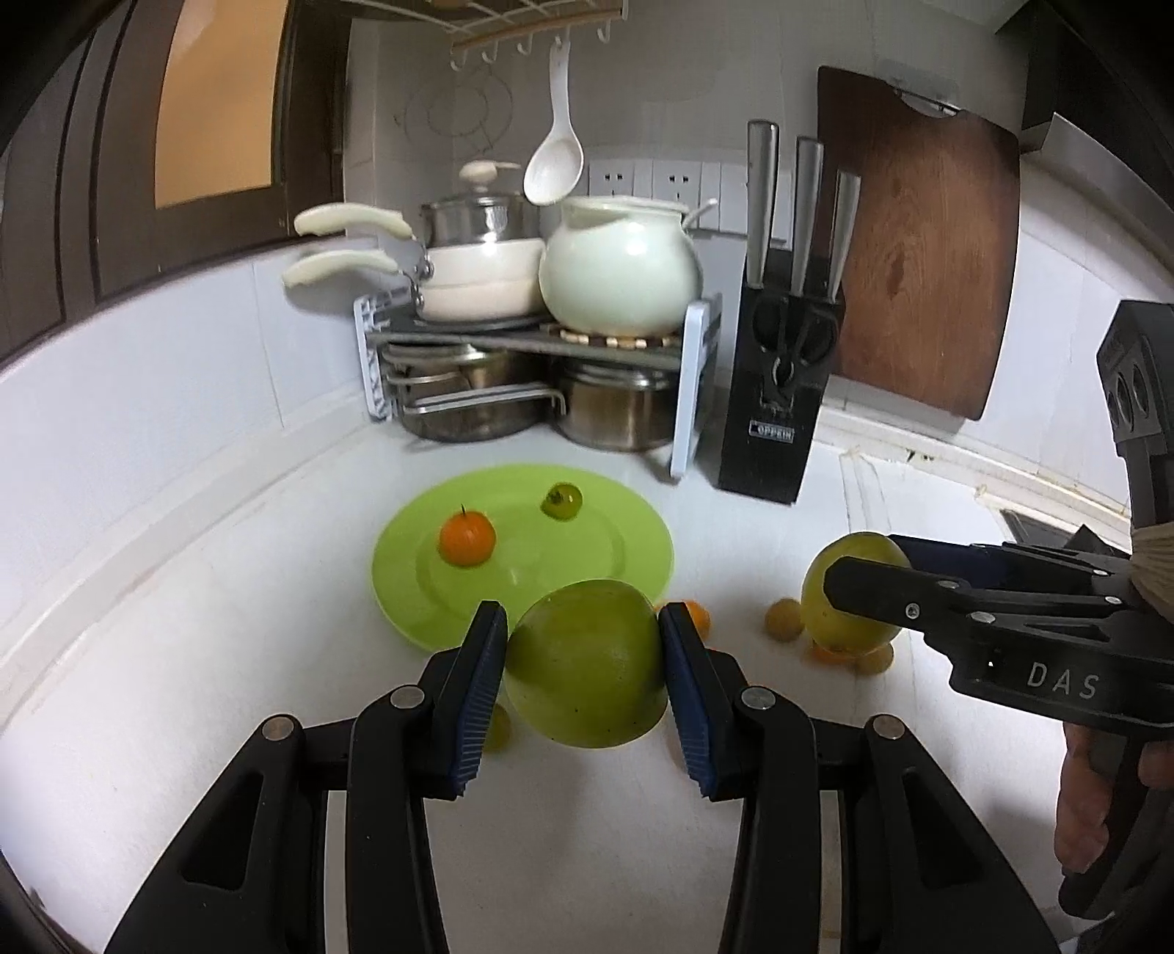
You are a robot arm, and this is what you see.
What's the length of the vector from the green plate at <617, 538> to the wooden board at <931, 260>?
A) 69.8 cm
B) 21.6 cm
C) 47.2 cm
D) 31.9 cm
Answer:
C
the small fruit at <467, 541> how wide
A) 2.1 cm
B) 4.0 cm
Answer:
B
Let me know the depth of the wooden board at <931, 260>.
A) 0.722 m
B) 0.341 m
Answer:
B
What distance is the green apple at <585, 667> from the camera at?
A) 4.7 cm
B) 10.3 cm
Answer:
B
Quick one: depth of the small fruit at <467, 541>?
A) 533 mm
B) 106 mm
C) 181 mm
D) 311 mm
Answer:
D
